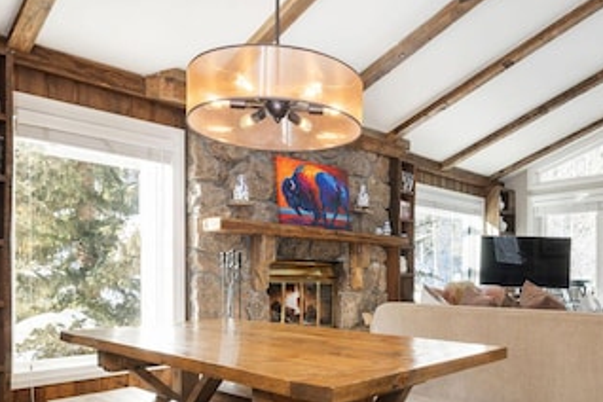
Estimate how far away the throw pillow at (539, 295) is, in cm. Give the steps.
Edges: (518, 300), (565, 305)
True size ≈ 24.9 cm
Size in pixels = √((565 − 518)² + (305 − 300)²) = 47 px
Focal length ≈ 540 px
Depth = focal length × true size ÷ size in pixels = 540 × 24.9 ÷ 47 = 286.1 cm
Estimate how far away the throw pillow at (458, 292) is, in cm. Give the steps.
Edges: (441, 293), (479, 292)
True size ≈ 25.4 cm
Size in pixels = √((479 − 441)² + (293 − 292)²) = 38 px
Depth = focal length × true size ÷ size in pixels = 540 × 25.4 ÷ 38 = 360.9 cm
